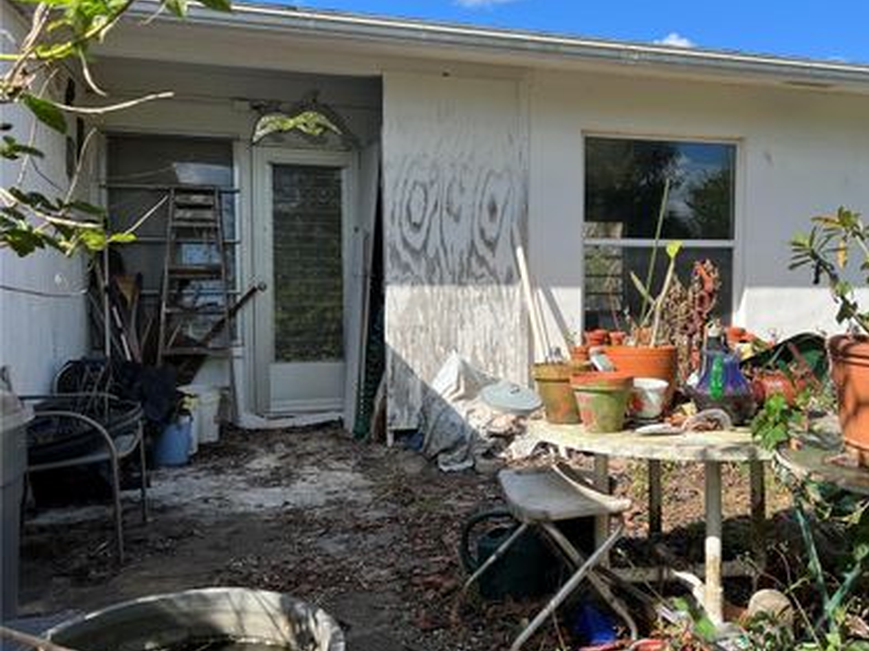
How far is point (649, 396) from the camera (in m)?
2.65
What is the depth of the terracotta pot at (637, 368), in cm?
278.1
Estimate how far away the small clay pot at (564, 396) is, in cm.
269.9
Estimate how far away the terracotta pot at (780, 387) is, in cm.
267.4
